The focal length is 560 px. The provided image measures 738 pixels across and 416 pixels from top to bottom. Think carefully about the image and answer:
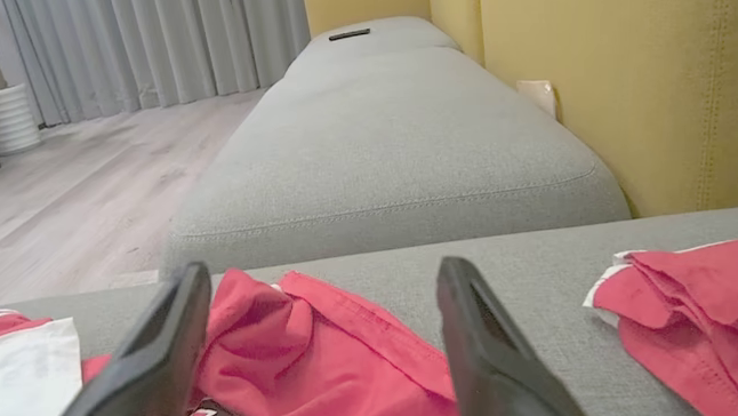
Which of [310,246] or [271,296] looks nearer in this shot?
[271,296]

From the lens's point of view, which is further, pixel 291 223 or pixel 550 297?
pixel 291 223

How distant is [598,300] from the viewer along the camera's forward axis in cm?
30.5

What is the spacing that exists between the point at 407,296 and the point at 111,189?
2.006 metres

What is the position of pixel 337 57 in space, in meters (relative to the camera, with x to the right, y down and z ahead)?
(-0.092, -0.429, 1.633)

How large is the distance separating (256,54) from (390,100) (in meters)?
2.919

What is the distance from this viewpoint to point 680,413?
24.9cm

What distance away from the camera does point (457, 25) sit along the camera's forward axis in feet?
6.134

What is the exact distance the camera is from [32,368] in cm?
30.2

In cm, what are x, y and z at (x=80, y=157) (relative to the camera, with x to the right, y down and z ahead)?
(-143.5, -25.5, 269.8)

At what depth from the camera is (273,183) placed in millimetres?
708

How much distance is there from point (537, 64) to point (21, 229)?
1698mm

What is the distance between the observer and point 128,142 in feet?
9.273

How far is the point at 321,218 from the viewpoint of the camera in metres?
0.654

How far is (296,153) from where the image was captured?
787mm

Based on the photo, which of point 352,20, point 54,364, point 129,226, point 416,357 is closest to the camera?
point 416,357

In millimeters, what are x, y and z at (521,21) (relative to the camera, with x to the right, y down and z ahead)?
(294, -363, 1145)

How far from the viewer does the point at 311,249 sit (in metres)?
0.647

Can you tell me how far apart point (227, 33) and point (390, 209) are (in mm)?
3319

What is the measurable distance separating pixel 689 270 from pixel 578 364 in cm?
6.7

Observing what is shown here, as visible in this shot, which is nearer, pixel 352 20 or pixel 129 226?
pixel 129 226

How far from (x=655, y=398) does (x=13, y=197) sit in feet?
8.396

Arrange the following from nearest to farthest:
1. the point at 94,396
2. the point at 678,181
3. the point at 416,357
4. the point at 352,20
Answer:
the point at 94,396
the point at 416,357
the point at 678,181
the point at 352,20
